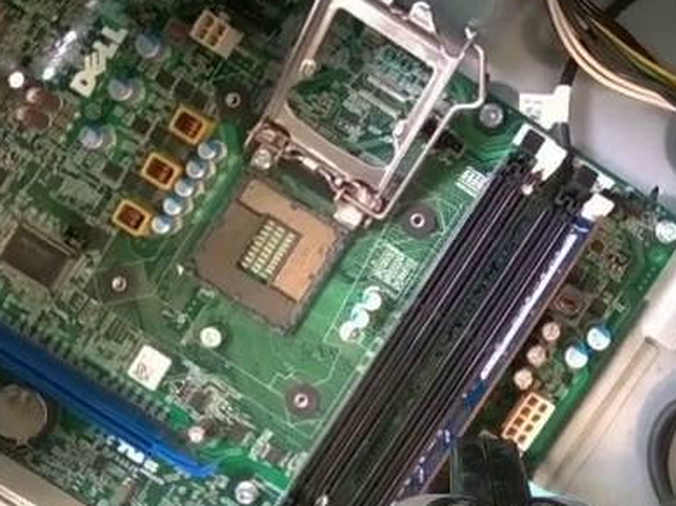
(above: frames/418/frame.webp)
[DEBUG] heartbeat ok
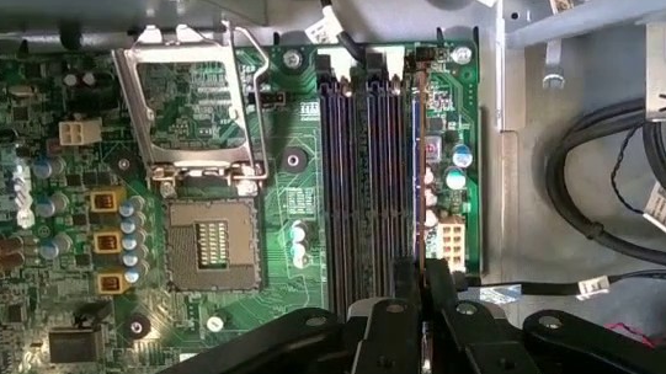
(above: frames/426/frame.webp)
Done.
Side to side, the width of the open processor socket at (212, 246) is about 1.5 in.
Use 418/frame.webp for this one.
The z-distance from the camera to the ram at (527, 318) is 8.3 in.
